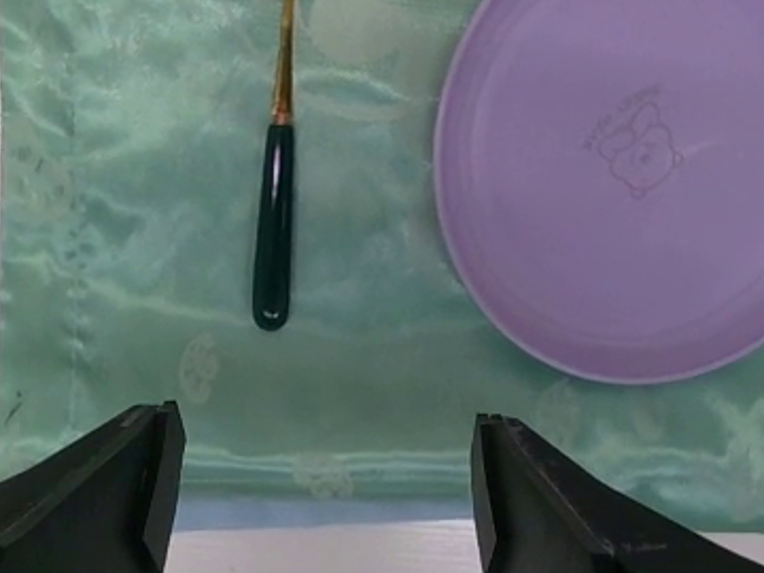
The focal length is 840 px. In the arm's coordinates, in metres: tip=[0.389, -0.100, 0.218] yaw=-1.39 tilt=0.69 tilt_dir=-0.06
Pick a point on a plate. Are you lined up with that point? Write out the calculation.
Plate: at (663, 128)
Where the gripper would land if it went straight down: (248, 274)
Gap right in the image ~ 0.176 m
Gap up in the image ~ 0.061 m
Image right, in the arm's axes = (cos(yaw), sin(yaw)) = (cos(-1.39), sin(-1.39)) = (0.180, -0.984)
Image up, in the arm's axes = (-sin(yaw), cos(yaw)) = (0.984, 0.180)
Move = gap right * image right + gap up * image up = 0.176 * (0.180, -0.984) + 0.061 * (0.984, 0.180) = (0.092, -0.162) m
New position = tip + move = (0.389, -0.100) + (0.092, -0.162) = (0.481, -0.262) m
Distance to move = sqrt(0.092**2 + (-0.162)**2) = 0.186 m
Lined up (within 0.02 m)? 0.186 >= 0.02, so no
